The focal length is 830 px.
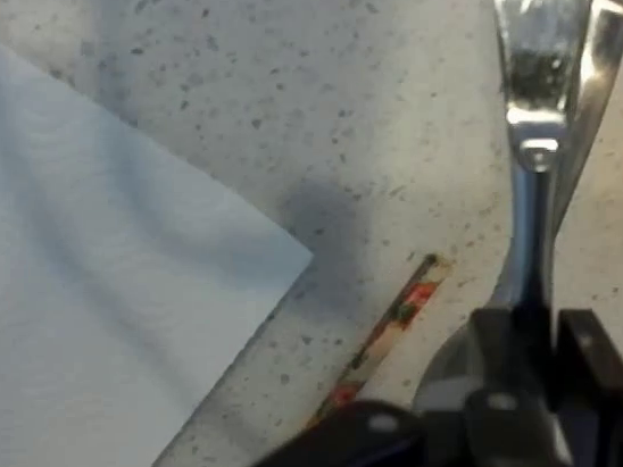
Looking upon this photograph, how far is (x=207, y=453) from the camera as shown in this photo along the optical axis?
0.295m

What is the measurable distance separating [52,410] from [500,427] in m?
0.192

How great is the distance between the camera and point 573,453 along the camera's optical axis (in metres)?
0.143

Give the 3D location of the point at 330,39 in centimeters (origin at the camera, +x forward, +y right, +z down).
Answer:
(24.8, 0.6, -5.7)

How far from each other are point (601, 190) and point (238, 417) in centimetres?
15.2

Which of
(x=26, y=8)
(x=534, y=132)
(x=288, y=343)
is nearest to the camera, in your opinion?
(x=534, y=132)

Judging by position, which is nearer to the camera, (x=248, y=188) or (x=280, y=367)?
(x=248, y=188)

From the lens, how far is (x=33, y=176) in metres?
0.243

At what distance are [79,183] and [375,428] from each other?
0.157 meters

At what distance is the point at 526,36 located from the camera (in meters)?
0.160

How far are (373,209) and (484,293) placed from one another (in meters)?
0.057

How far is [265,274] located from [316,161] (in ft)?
0.133

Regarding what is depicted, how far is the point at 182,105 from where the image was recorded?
0.806 ft

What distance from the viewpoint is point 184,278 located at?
0.266 metres

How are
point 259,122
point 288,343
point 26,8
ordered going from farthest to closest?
point 288,343 → point 259,122 → point 26,8

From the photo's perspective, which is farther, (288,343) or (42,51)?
(288,343)

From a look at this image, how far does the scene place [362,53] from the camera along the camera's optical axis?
0.252 metres

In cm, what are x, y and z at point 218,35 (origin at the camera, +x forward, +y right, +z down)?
(24.0, -2.5, -5.5)

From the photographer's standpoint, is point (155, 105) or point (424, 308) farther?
point (424, 308)

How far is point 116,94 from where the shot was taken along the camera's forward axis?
0.788 ft

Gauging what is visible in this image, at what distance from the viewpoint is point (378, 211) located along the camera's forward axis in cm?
27.4

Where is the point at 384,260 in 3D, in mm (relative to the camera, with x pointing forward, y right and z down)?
(282, 25, 9)

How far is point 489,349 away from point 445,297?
0.148 meters
